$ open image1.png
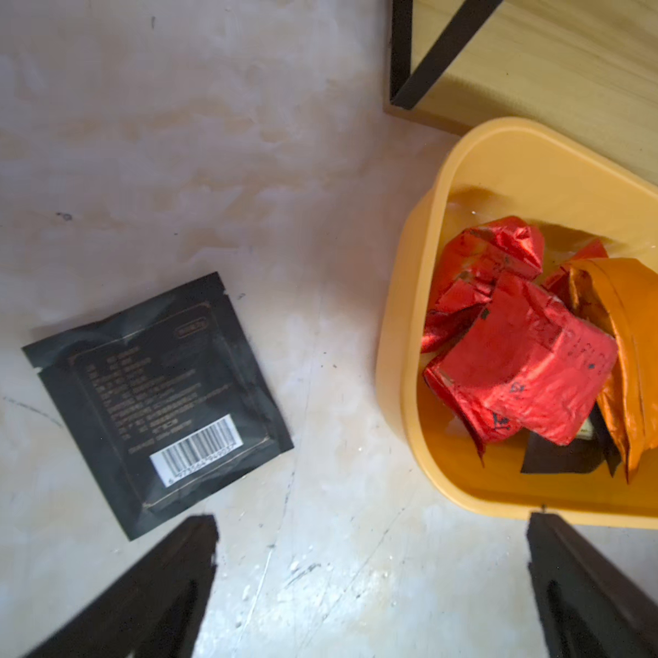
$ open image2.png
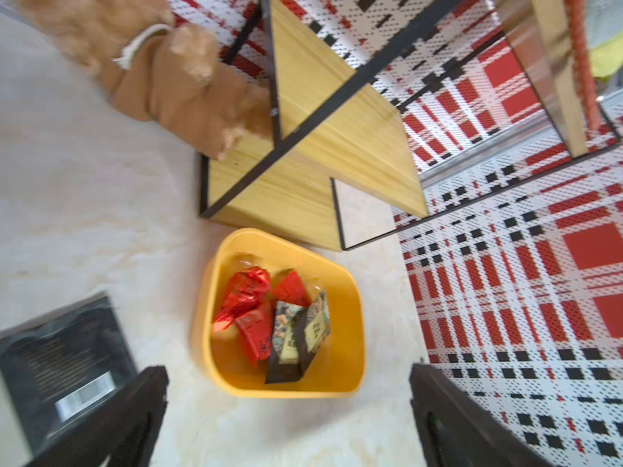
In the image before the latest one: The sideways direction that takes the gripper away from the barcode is right.
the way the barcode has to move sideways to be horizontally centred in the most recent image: right.
